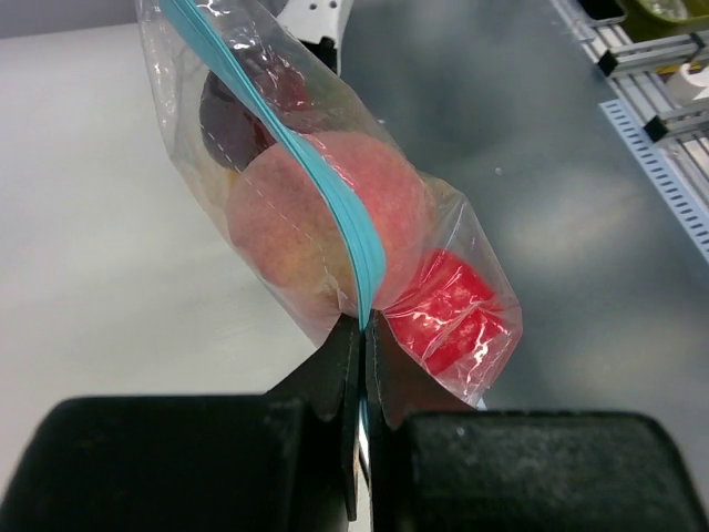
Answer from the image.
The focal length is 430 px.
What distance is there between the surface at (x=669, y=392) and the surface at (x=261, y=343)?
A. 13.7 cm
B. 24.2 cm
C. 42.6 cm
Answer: C
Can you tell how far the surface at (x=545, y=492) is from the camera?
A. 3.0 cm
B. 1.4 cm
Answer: A
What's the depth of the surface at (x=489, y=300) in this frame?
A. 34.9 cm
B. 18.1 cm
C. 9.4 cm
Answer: B
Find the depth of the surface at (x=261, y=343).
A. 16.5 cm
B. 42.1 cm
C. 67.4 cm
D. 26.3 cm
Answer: B
